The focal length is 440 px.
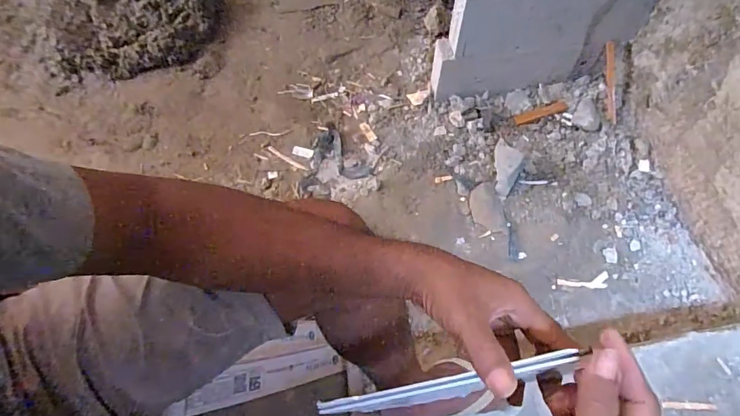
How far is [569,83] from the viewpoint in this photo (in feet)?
4.404

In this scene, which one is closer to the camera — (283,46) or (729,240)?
(729,240)

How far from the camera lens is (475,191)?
123.0cm

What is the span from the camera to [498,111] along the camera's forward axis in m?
1.347

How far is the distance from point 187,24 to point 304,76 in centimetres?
44.7

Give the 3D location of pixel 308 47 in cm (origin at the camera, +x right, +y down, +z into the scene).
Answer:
(-21.1, -56.9, 156.4)

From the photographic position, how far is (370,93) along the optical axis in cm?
144.2

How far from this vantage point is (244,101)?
4.839ft

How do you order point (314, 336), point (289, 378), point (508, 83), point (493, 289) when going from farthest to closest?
point (508, 83)
point (314, 336)
point (289, 378)
point (493, 289)

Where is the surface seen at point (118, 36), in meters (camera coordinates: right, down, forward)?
(-0.818, -0.568, 1.510)

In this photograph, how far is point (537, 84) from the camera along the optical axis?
136.1cm

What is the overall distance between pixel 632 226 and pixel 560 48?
0.544 m

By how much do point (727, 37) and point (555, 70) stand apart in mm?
479

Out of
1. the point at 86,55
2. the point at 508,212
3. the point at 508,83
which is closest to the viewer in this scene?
the point at 508,212

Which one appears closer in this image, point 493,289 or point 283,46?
point 493,289

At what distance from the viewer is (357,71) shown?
4.833 feet

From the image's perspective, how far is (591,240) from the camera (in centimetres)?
113.7

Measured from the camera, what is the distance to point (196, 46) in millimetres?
1539

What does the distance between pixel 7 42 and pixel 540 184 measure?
72.28 inches

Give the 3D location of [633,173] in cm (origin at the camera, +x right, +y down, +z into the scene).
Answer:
(73.4, -9.7, 117.3)

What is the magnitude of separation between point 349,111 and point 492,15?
0.532m

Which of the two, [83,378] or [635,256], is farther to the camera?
[635,256]

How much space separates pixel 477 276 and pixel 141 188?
290mm
